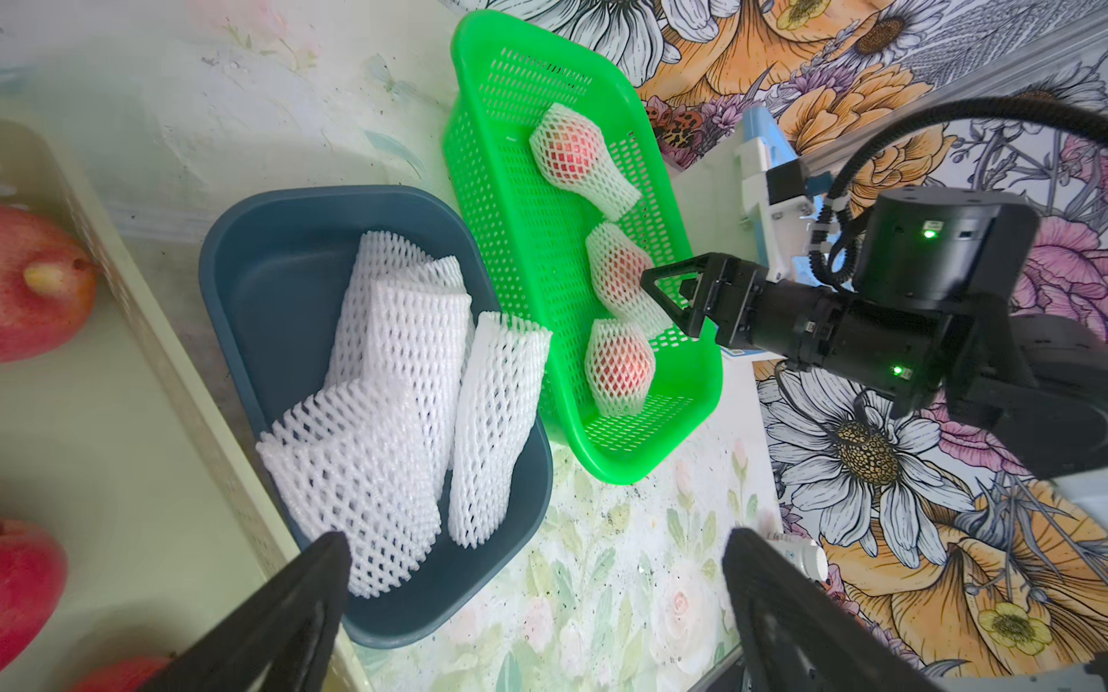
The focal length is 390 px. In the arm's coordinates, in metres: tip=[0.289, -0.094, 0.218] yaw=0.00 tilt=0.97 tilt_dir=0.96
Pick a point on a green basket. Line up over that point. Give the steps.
Green basket: pixel (521, 68)
Spot straight below the gripper: (379, 504)
Offset right in the image: about 0.105 m
Offset up in the image: about 0.350 m
Image right, in the arm's axes = (cos(yaw), sin(yaw)) = (cos(0.00), sin(0.00)) = (1.000, 0.000)
Image up, in the arm's axes = (-sin(yaw), cos(yaw)) = (0.000, 1.000)
Move = offset right * image right + offset up * image up = 0.105 * (1.000, 0.000) + 0.350 * (0.000, 1.000) = (0.105, 0.350) m
New position = tip + move = (0.289, -0.094) + (0.105, 0.350) = (0.394, 0.256) m
Length of the move = sqrt(0.105^2 + 0.350^2) = 0.365 m
Lined up before the move (within 0.02 m)? 0.365 >= 0.02, so no
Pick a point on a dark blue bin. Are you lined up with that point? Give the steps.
Dark blue bin: pixel (279, 251)
Spot straight below the gripper: (379, 504)
Offset right in the image: about -0.050 m
Offset up in the image: about 0.141 m
Image right, in the arm's axes = (cos(yaw), sin(yaw)) = (cos(0.00), sin(0.00)) = (1.000, 0.000)
Image up, in the arm's axes = (-sin(yaw), cos(yaw)) = (0.000, 1.000)
Move = offset right * image right + offset up * image up = -0.050 * (1.000, 0.000) + 0.141 * (0.000, 1.000) = (-0.050, 0.141) m
New position = tip + move = (0.289, -0.094) + (-0.050, 0.141) = (0.239, 0.047) m
Length of the move = sqrt((-0.050)^2 + 0.141^2) = 0.150 m
Lined up (within 0.02 m)? 0.150 >= 0.02, so no
